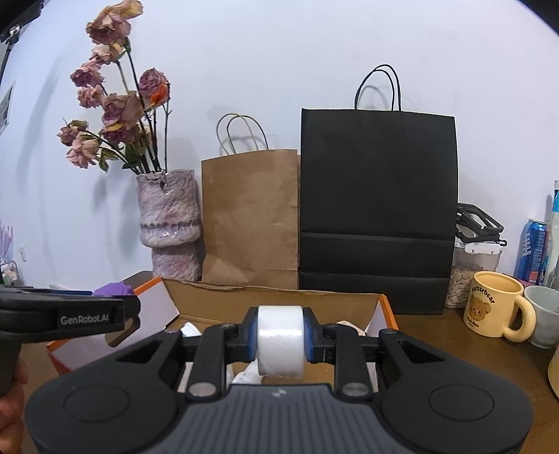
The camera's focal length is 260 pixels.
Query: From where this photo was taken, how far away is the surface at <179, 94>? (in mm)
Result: About 507 mm.
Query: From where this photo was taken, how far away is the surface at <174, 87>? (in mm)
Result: About 505 mm.
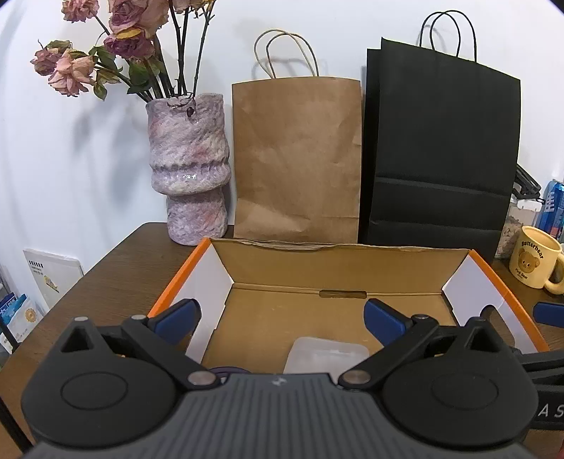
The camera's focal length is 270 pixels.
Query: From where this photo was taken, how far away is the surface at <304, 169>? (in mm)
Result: About 394 mm.
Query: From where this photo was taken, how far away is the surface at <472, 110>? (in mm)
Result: About 281 mm.
